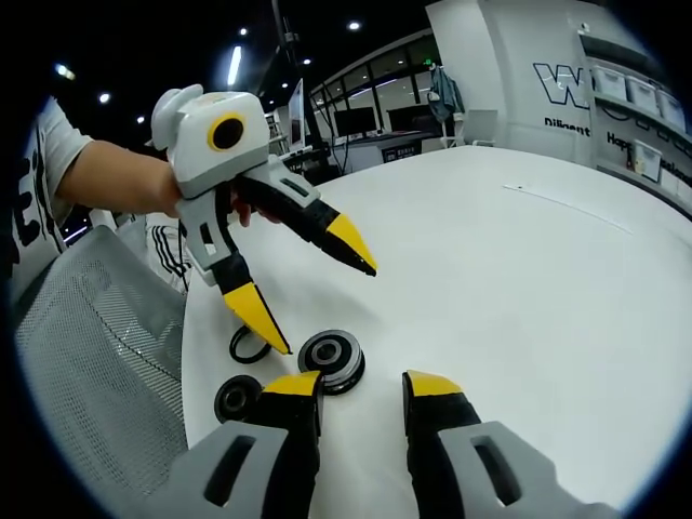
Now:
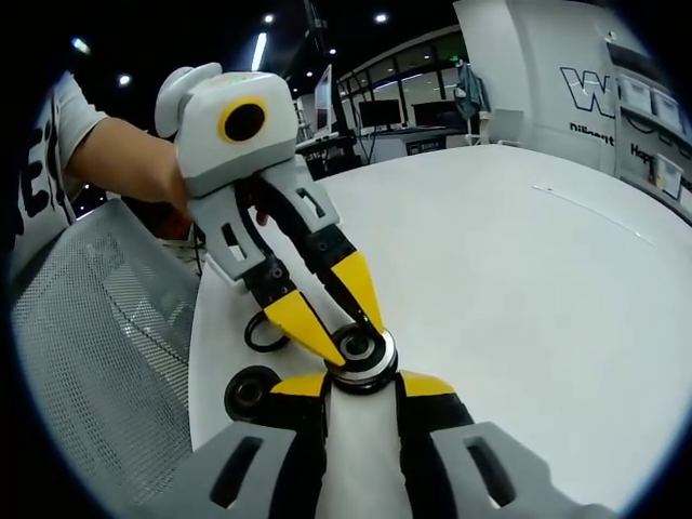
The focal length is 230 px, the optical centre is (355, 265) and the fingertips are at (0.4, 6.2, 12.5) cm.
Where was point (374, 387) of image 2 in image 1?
[345, 388]
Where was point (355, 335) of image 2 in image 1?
[326, 342]
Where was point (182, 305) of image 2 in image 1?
[171, 325]
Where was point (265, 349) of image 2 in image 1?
[248, 361]
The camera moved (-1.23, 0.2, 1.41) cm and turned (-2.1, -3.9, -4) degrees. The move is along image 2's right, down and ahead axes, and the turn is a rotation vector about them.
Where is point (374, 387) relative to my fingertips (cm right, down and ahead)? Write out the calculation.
In image 1: (345, 388)
Lens distortion: too large to triangulate
Estimated depth ≈ 11.4 cm
Right of the camera ≈ 1.1 cm
Down from the camera ≈ 6.8 cm
From the fingertips = (right, down, depth) - fingertips = (1.1, 6.8, 11.4) - (0.4, 6.2, 12.5) = (0.7, 0.6, -1.1) cm
Between the fingers? yes
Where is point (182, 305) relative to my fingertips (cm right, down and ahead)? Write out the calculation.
In image 1: (171, 325)
Lens distortion: too large to triangulate
Estimated depth ≈ 24.0 cm
Right of the camera ≈ -23.3 cm
Down from the camera ≈ 5.3 cm
From the fingertips = (right, down, depth) - fingertips = (-23.3, 5.3, 24.0) - (0.4, 6.2, 12.5) = (-23.7, -0.9, 11.5) cm
Between the fingers? no
